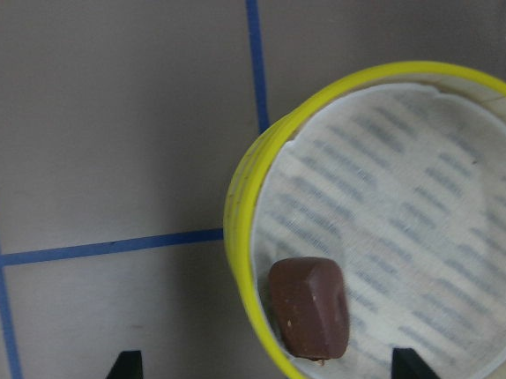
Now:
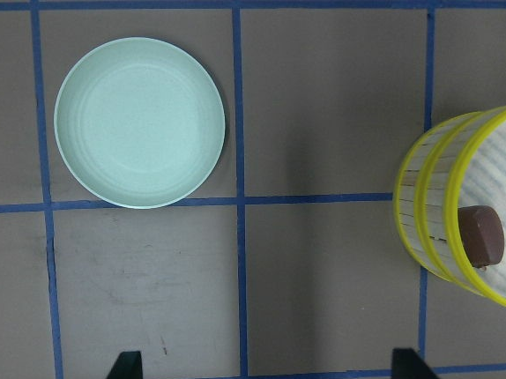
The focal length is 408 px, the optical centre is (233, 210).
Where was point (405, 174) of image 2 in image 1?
[228, 200]
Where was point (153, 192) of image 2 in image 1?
out of view
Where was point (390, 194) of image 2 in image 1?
[219, 230]
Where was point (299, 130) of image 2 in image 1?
[70, 149]
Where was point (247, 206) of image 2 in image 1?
[8, 269]
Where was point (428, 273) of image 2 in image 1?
hidden
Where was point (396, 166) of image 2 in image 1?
[223, 188]
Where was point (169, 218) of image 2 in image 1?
out of view
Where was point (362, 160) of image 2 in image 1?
[172, 185]
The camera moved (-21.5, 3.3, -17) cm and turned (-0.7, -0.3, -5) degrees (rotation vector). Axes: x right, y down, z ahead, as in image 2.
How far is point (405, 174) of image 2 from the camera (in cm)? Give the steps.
In image 1: (228, 200)
Lens distortion: small
With the camera's turn undone = (228, 200) rotated by (0.7, 0.3, 5) degrees = (231, 195)
Parallax in x = 231 - 405 = -174 px
Pixels from centre = 231 - 233 = -2 px
Depth = (focal length × move right - pixels from centre × move ahead) / parallax = (408 × (-21.5) - (-2) × (-17)) / (-174) = (-8772 - 34) / (-174) = -8806 / (-174) = 50.6 cm
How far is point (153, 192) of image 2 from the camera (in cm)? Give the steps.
In image 1: out of view, so can't triangulate
Depth by eye ≈ 50.7 cm
